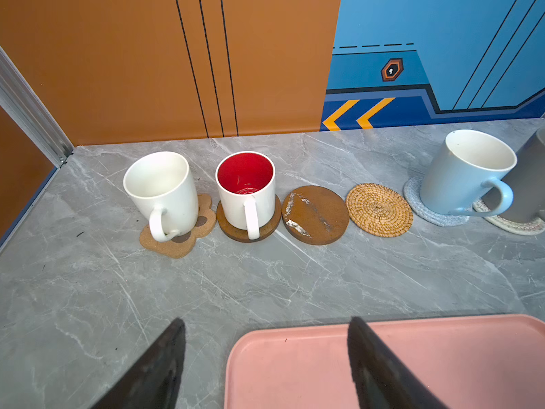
Question: Estimate, in the real 3D scene, the distance from the rattan coaster @ column 378, row 209 to pixel column 230, row 269.
A) 26 centimetres B) 18 centimetres C) 13 centimetres D) 37 centimetres
Answer: A) 26 centimetres

Question: How far from the camera would you say the knitted coaster @ column 422, row 207 is?
A) 39 centimetres B) 71 centimetres
Answer: A) 39 centimetres

Question: Tell me how far into the scene the rattan coaster @ column 378, row 209 sits, measured from the camera.
A) 23 centimetres B) 39 centimetres
Answer: B) 39 centimetres

Question: Estimate how far from the lens the whitish coaster @ column 514, row 226 is.
A) 37 centimetres B) 75 centimetres C) 18 centimetres
Answer: A) 37 centimetres

Question: Report the depth value at pixel column 446, row 149.
A) 32 centimetres B) 59 centimetres
Answer: A) 32 centimetres

Question: Give me the range from the camera to the brown disc @ column 231, row 226.
A) 10 centimetres B) 19 centimetres C) 36 centimetres
Answer: C) 36 centimetres

